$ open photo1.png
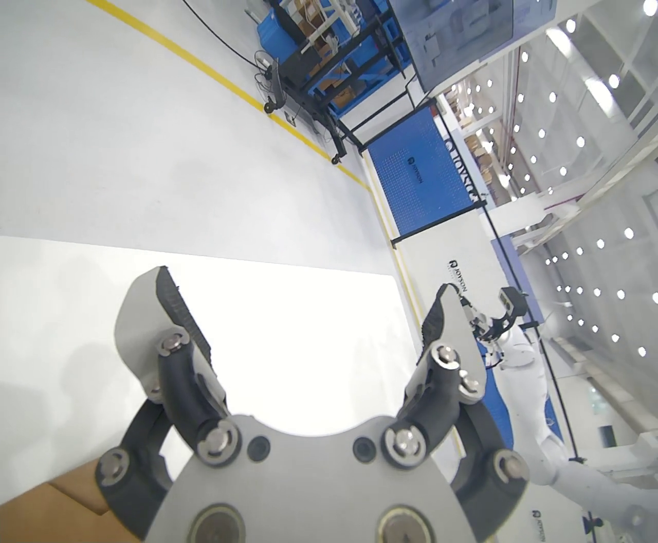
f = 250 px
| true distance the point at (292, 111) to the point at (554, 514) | 4.78 m |
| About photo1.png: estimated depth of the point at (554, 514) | 2.13 m |
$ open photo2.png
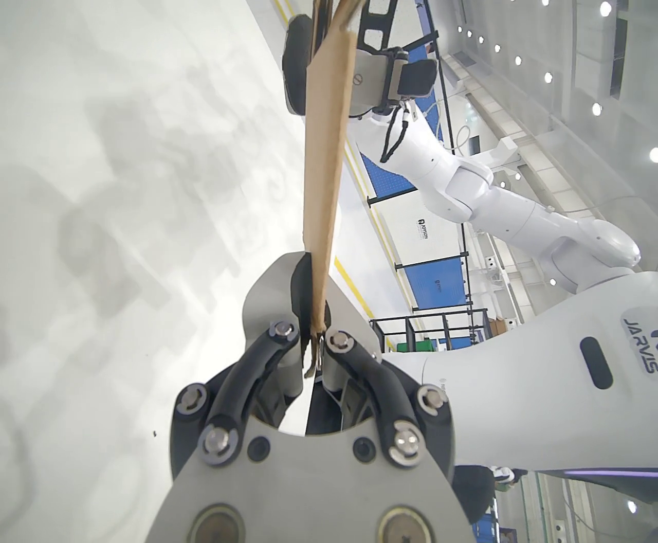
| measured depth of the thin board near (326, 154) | 0.08 m |
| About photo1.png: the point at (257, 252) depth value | 1.26 m |
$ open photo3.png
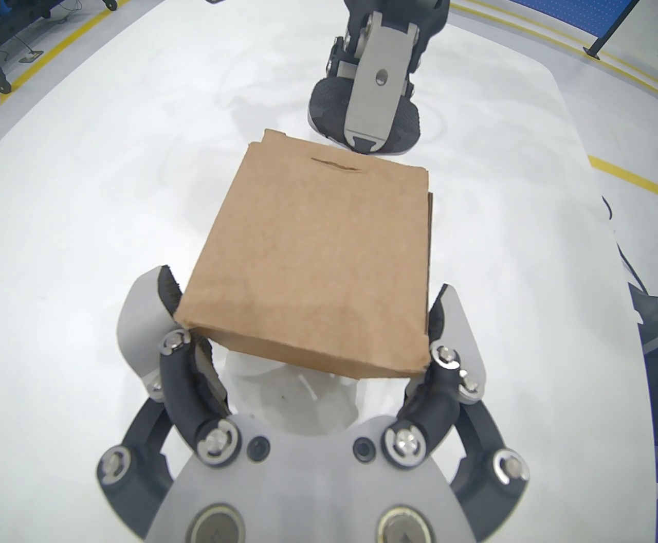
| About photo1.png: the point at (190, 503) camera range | 0.05 m |
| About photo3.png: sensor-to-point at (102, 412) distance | 0.12 m |
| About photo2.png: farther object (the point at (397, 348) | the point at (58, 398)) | The point at (397, 348) |
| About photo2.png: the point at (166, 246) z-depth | 0.23 m |
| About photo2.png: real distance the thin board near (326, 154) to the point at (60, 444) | 0.23 m |
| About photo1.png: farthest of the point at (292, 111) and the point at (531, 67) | The point at (531, 67) |
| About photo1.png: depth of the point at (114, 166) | 0.84 m |
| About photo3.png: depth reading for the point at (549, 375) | 0.16 m |
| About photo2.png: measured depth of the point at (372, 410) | 0.07 m |
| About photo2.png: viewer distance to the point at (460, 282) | 3.74 m |
